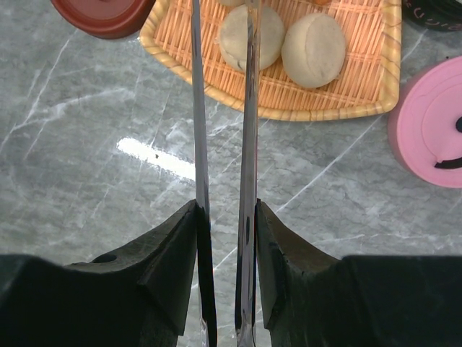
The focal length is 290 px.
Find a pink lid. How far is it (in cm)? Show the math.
Position in the image: (426, 119)
Endpoints: (425, 70), (425, 179)
Apparent size = 179 - 70 = 109 px
Real size ≈ 10.1 cm
Depth = focal length · real size / apparent size = 290 · 10.1 / 109 = 26.9 cm
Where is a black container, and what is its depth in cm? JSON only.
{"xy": [437, 14], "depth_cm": 22.3}
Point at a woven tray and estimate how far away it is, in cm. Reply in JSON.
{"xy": [366, 90], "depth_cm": 25.1}
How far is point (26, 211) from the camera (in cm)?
35.3
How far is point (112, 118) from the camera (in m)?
0.31
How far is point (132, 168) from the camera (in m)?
0.32
